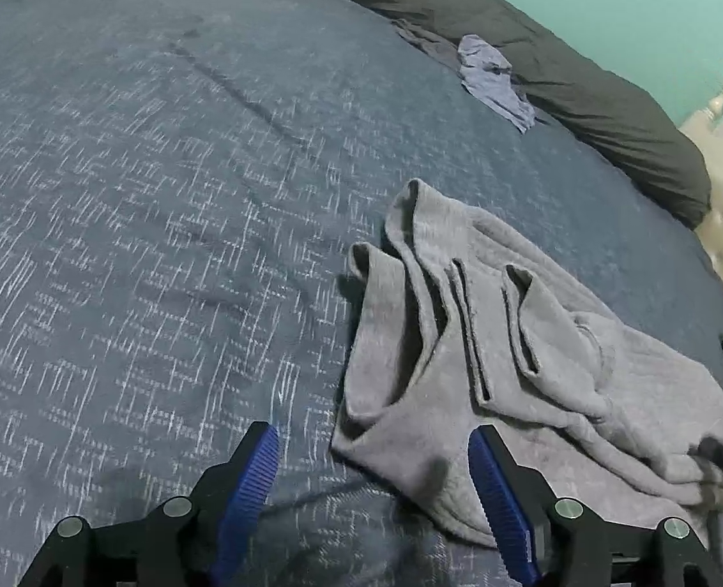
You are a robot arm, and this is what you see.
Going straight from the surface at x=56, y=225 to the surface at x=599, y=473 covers 309 mm.
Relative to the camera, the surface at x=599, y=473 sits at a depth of 179 mm.
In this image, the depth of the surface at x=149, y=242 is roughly 160 mm.
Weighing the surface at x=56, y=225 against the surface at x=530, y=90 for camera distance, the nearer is the surface at x=56, y=225.
